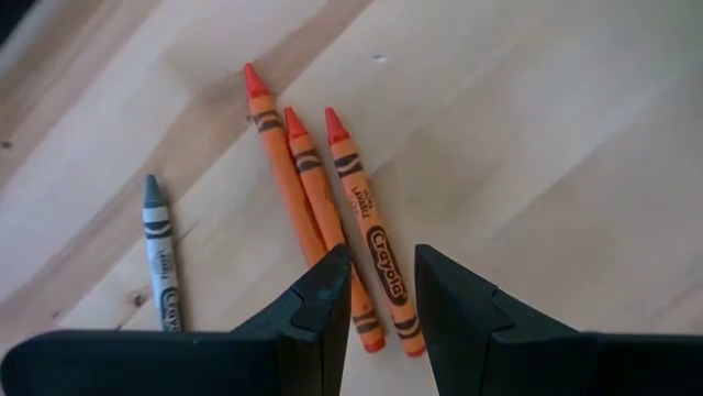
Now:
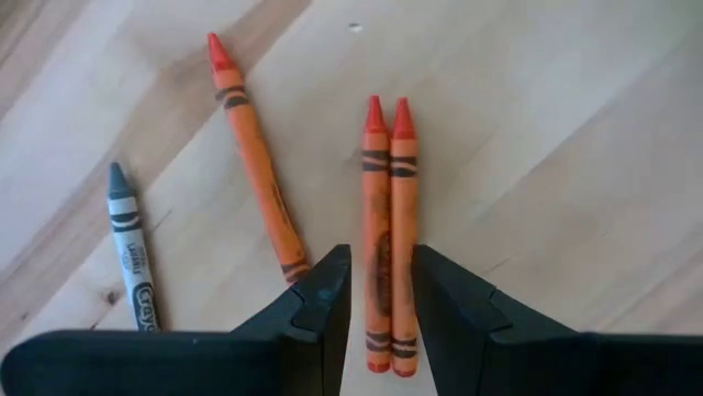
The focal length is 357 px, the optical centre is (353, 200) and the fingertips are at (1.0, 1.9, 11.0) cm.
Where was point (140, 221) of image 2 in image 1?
[170, 229]
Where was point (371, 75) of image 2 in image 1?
[392, 104]
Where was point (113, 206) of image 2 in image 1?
[147, 214]
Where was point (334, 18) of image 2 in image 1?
[360, 49]
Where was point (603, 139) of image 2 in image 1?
[607, 169]
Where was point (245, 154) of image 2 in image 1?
[278, 172]
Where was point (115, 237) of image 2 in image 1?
[147, 243]
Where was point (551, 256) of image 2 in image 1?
[559, 276]
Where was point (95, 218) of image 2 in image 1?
[128, 224]
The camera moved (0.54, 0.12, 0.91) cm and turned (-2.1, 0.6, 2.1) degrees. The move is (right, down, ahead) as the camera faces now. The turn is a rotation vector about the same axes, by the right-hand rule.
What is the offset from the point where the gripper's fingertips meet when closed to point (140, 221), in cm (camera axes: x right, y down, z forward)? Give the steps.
Match in image 1: (170, 229)
Lens distortion: small
With the camera's turn undone = (170, 229) rotated by (2.1, -0.6, -2.1) degrees = (167, 223)
Parallax in x = 167 − 140 = 27 px
Pixels from centre = 167 − 353 = -186 px
Depth = (focal length × move right − pixels from centre × move ahead) ÷ parallax = (357 × 0.54 − (-186) × 0.91) ÷ 27 = (192.78 − (-169.26)) ÷ 27 = 362.04 ÷ 27 = 13.4 cm
Right of the camera = (x − centre x) × depth ÷ focal length = (140 − 353) × 13.4 ÷ 357 = -8.0 cm
Down from the camera = (y − centre y) × depth ÷ focal length = (221 − 200) × 13.4 ÷ 357 = 0.8 cm
From the fingertips = (right, down, depth) − fingertips = (-8.0, 0.8, 13.4) − (1.0, 1.9, 11.0) = (-9.0, -1.1, 2.4) cm
Between the fingers? no
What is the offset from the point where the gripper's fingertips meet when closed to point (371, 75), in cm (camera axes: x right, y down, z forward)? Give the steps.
Match in image 1: (392, 104)
Lens distortion: small
With the camera's turn undone = (392, 104) rotated by (2.1, -0.6, -2.1) degrees = (385, 89)
Parallax in x = 385 − 371 = 14 px
Pixels from centre = 385 − 353 = 32 px
Depth = (focal length × move right − pixels from centre × move ahead) ÷ parallax = (357 × 0.54 − 32 × 0.91) ÷ 14 = (192.78 − 29.12) ÷ 14 = 163.66 ÷ 14 = 11.7 cm
Right of the camera = (x − centre x) × depth ÷ focal length = (371 − 353) × 11.7 ÷ 357 = 0.6 cm
Down from the camera = (y − centre y) × depth ÷ focal length = (75 − 200) × 11.7 ÷ 357 = -4.1 cm
From the fingertips = (right, down, depth) − fingertips = (0.6, -4.1, 11.7) − (1.0, 1.9, 11.0) = (-0.4, -6.0, 0.7) cm
Between the fingers? no
